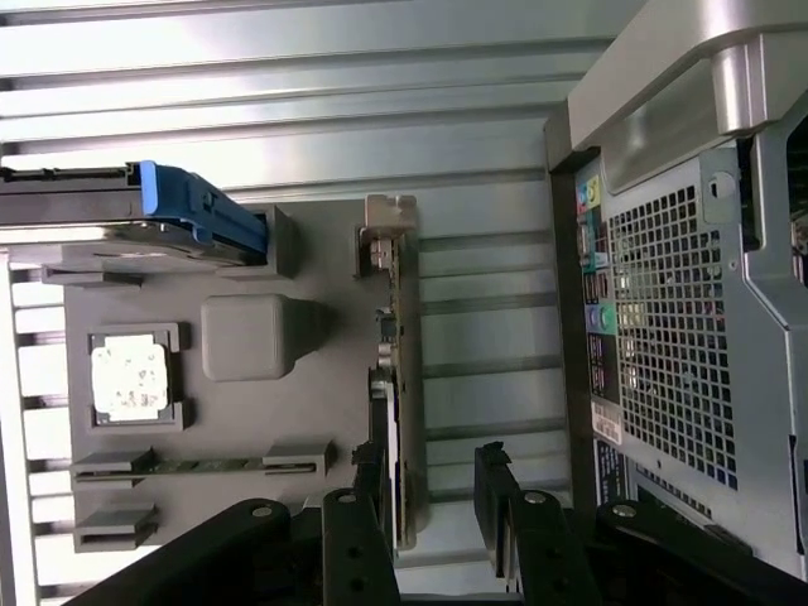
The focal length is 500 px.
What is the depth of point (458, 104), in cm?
31.0
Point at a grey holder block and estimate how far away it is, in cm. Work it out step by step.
Position in the image: (116, 529)
Edge pixels: (113, 509), (117, 549)
Size in pixels = √((117 − 113)² + (549 − 509)²) = 40 px
Actual size ≈ 2.4 cm
Depth = focal length × actual size / size in pixels = 500 × 2.4 / 40 = 30.0 cm
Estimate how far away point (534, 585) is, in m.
0.075
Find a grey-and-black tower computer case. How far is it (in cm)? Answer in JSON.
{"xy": [677, 145], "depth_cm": 18.9}
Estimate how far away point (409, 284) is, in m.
0.307
